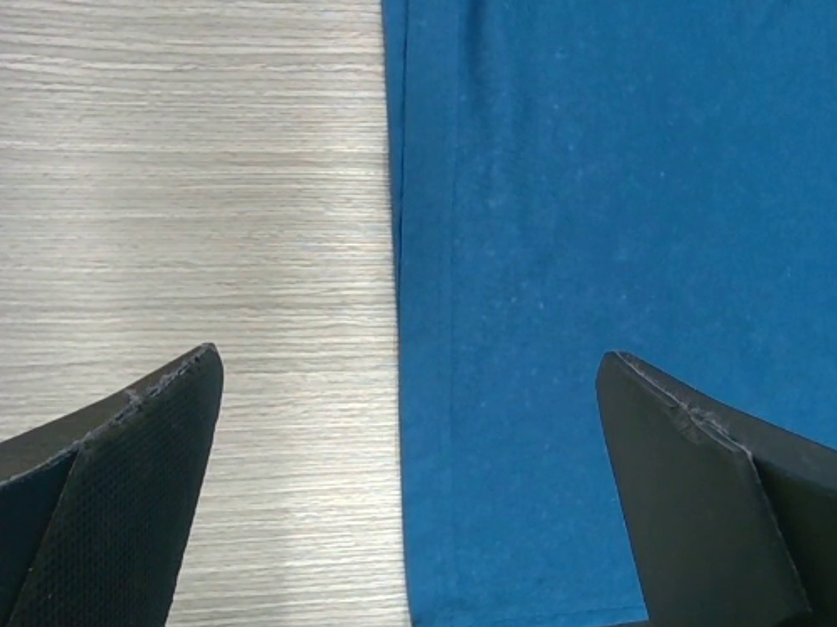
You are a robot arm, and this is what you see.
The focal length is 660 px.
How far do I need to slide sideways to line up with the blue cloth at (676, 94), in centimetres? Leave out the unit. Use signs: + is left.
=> -12.6
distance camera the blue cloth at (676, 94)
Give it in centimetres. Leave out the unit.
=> 32.3
